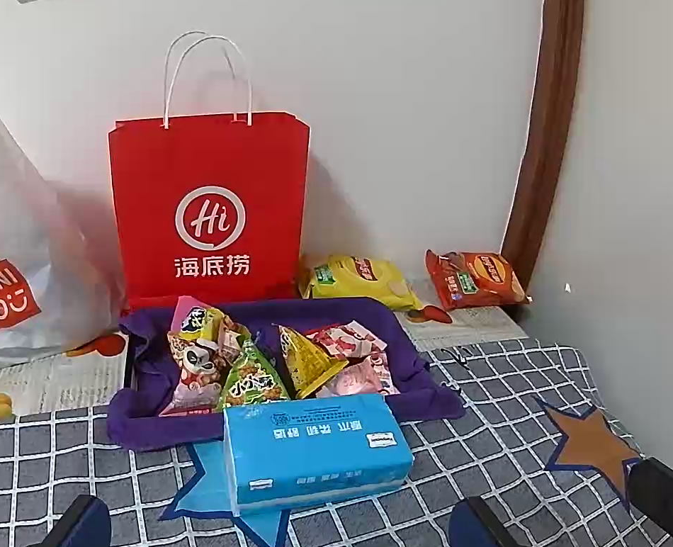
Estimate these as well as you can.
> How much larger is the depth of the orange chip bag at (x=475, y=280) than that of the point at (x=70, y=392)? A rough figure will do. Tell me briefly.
32 cm behind.
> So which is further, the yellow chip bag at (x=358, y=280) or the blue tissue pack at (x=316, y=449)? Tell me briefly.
The yellow chip bag, it's more distant.
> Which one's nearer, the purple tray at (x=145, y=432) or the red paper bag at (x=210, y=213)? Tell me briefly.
The purple tray.
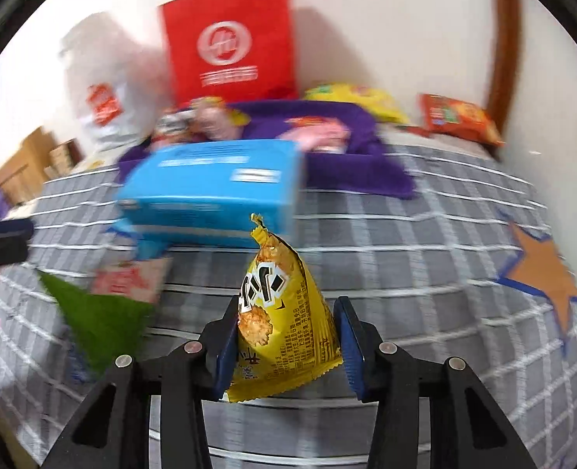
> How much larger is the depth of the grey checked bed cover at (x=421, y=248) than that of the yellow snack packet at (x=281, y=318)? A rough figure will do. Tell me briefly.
10 cm behind.
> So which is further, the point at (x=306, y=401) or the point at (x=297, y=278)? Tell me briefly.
The point at (x=306, y=401), it's more distant.
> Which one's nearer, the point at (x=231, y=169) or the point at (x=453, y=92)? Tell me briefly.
The point at (x=231, y=169).
